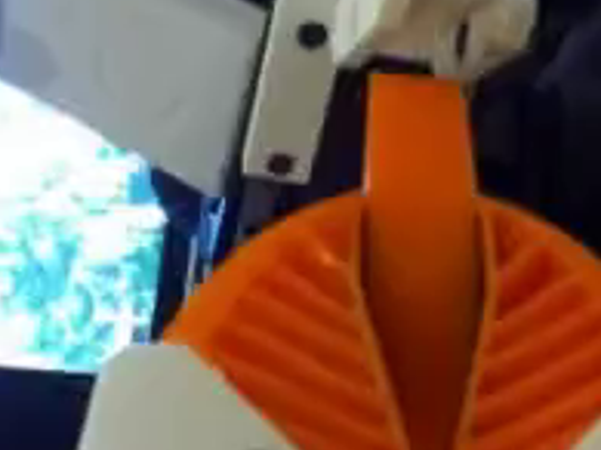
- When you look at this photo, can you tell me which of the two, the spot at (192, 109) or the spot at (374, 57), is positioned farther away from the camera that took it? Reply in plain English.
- The spot at (192, 109) is farther.
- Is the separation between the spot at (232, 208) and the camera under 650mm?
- Yes.
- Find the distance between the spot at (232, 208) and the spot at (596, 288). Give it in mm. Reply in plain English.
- About 162mm apart.
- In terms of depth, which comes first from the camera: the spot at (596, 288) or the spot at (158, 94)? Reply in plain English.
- The spot at (596, 288) is the nearer one.
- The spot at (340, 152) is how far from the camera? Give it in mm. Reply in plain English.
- Estimated at 311mm.
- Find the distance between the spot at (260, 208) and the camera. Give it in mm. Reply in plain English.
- Somewhere near 309mm.
